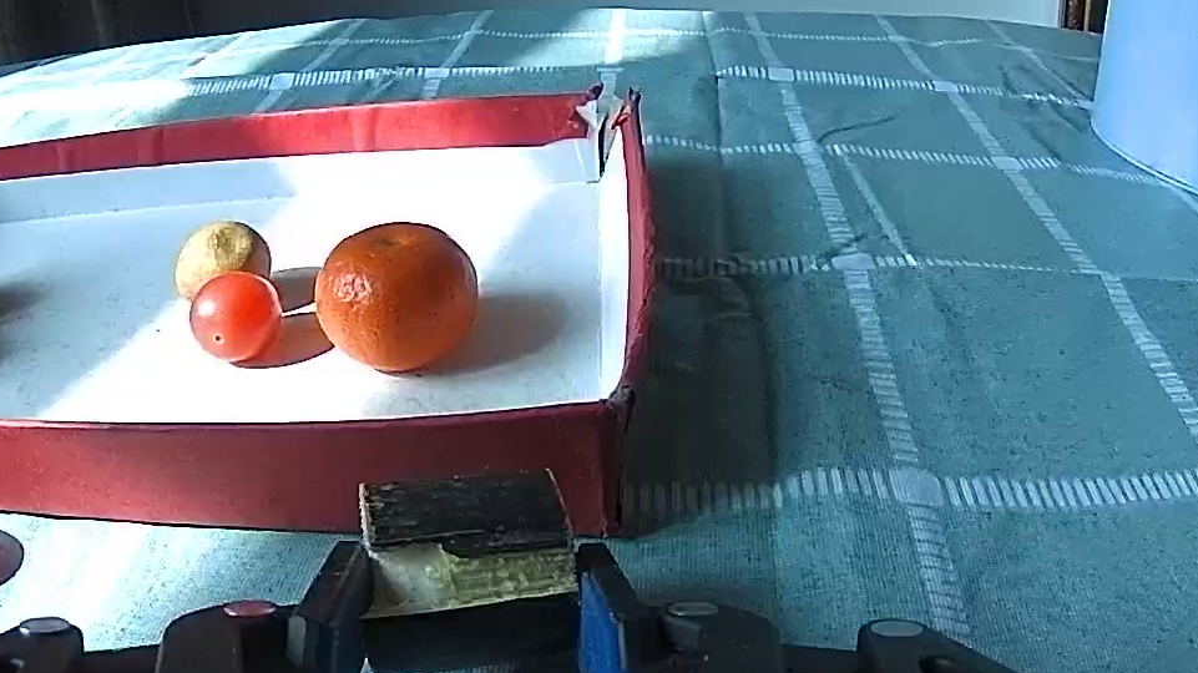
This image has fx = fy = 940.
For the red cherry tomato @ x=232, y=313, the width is 0.026 m.
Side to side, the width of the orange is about 0.043 m.
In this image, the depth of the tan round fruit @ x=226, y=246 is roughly 0.278 m.
